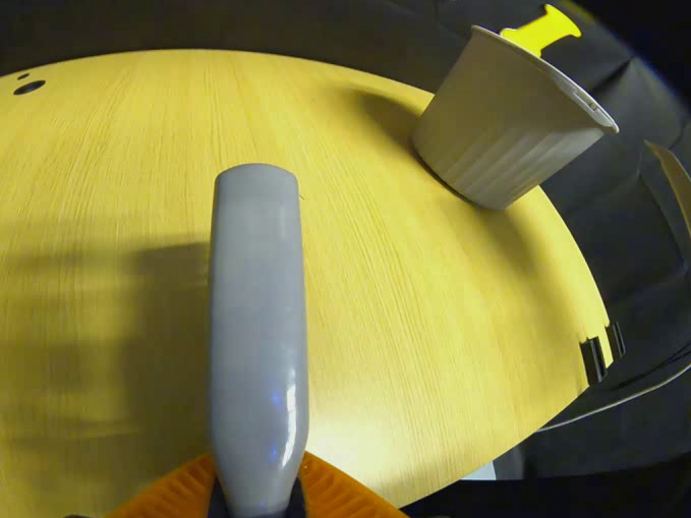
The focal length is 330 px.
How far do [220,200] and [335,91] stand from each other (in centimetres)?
37.5

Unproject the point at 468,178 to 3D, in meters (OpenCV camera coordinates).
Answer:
(0.144, -0.106, 0.346)

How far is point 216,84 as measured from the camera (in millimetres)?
319

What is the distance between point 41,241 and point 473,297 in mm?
370

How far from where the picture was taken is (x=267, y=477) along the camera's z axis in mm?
73

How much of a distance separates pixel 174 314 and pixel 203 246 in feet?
0.193

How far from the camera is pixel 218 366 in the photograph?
85 millimetres

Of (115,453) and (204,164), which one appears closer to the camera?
(115,453)

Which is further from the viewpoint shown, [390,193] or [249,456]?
[390,193]

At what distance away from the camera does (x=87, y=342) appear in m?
0.143

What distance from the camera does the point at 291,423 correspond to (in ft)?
0.275

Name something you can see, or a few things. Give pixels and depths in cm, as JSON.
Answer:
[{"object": "grey broom", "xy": [257, 320], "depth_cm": 9.5}, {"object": "table", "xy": [67, 238], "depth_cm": 16.7}, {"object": "garbage bin", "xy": [504, 126], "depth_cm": 28.1}]

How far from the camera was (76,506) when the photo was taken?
84 millimetres

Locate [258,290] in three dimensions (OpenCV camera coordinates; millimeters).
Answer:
(-27, 11, 99)

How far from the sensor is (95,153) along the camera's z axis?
0.689 ft

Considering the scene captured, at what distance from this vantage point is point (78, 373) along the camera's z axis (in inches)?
5.15

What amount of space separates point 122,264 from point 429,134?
0.346 metres

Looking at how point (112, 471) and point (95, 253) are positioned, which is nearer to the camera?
point (112, 471)
